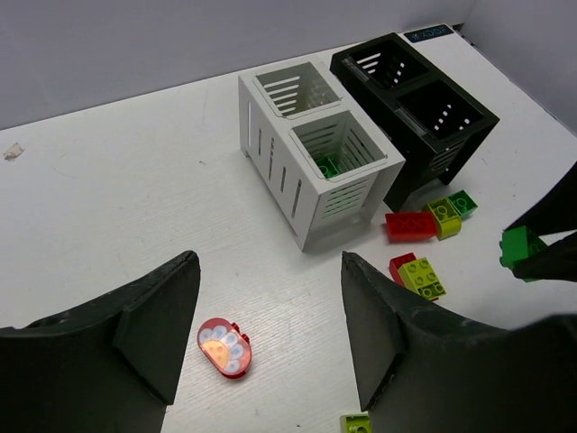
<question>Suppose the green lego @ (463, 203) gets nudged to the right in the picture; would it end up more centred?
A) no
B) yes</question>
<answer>A)</answer>
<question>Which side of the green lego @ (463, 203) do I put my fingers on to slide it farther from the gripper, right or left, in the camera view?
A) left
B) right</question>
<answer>A)</answer>
